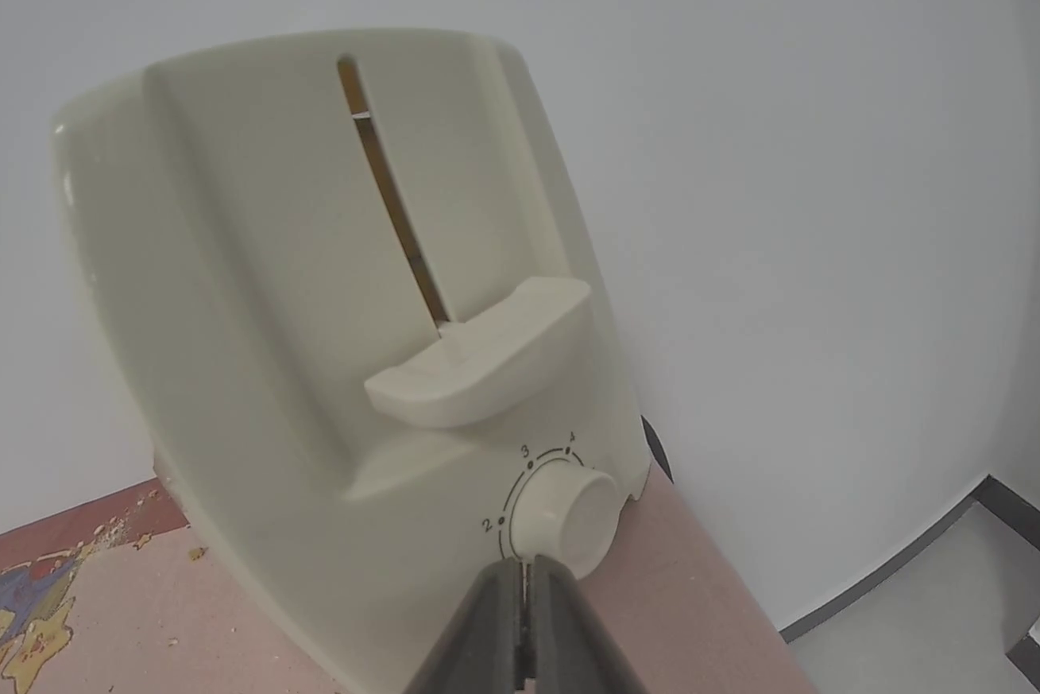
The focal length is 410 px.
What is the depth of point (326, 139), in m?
0.068
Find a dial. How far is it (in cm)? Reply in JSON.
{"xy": [565, 516], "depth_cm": 9.6}
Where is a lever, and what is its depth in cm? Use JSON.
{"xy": [483, 354], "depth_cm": 7.8}
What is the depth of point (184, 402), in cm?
5.3
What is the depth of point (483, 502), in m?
0.094
